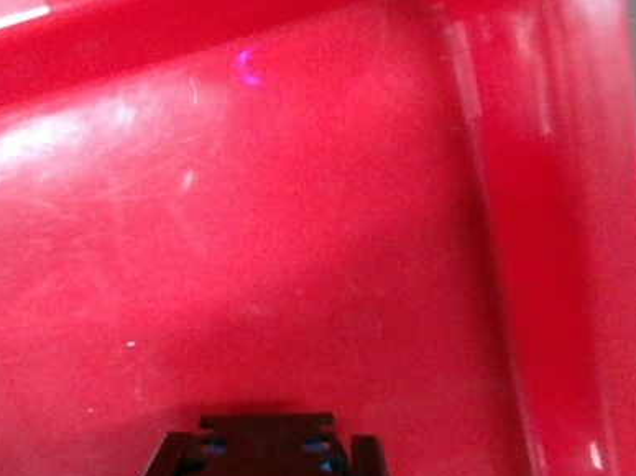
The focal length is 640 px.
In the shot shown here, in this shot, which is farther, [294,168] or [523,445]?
[523,445]

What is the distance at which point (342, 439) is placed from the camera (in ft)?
0.55

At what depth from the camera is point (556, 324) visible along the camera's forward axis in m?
0.14

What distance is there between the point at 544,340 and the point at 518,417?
0.03m

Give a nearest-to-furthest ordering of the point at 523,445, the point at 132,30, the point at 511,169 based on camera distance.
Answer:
1. the point at 132,30
2. the point at 511,169
3. the point at 523,445

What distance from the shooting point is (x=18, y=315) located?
154 millimetres

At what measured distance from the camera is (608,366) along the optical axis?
0.14m

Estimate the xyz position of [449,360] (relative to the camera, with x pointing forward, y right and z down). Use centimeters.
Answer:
(16.4, 3.4, 3.2)

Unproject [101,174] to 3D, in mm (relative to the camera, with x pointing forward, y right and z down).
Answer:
(145, -49, -14)

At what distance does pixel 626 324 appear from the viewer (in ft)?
0.43

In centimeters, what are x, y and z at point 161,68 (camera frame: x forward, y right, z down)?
(13.9, -3.4, -3.7)

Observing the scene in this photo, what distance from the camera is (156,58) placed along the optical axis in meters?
0.14

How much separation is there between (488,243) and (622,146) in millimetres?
42

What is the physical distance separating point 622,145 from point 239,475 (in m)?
0.10

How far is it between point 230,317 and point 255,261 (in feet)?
0.05

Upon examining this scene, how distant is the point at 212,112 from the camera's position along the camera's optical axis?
14.2cm

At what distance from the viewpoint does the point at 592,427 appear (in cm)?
14.4

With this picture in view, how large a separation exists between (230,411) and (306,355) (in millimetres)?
25

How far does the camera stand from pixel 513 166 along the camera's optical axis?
0.14 meters

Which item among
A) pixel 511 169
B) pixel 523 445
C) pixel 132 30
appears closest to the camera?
pixel 132 30

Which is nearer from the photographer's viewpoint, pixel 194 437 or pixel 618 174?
pixel 618 174

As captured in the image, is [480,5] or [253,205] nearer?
[480,5]

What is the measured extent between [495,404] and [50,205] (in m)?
0.12
